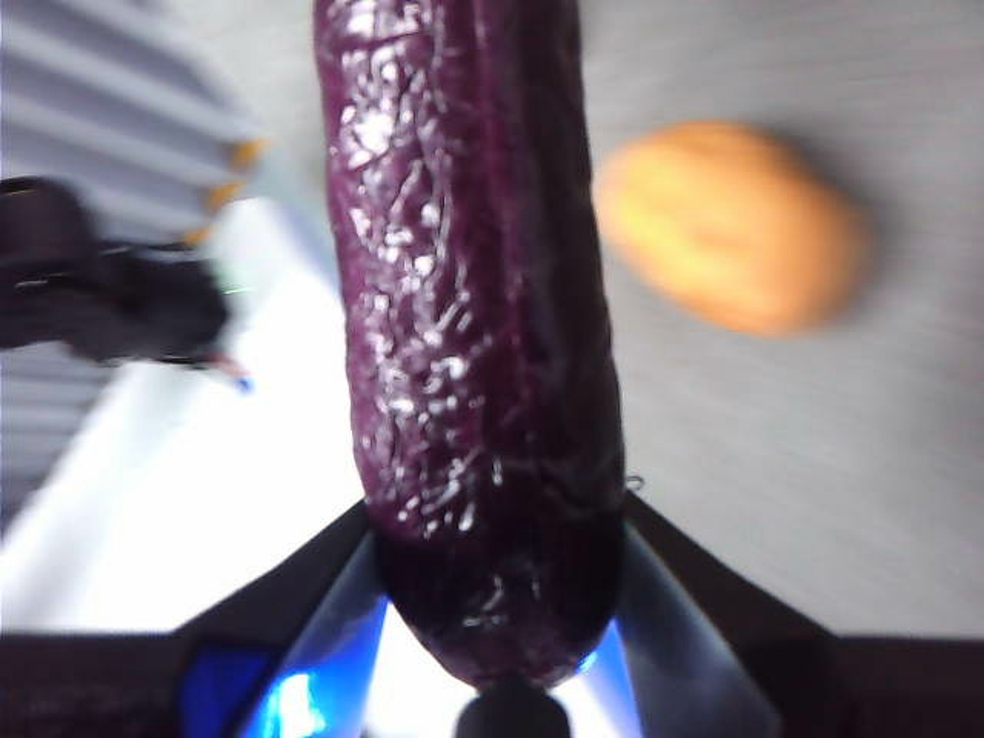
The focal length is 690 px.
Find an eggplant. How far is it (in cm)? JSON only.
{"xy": [469, 322], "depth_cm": 9.2}
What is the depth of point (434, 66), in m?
0.09
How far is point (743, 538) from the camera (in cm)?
27.2
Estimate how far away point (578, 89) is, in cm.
9.4
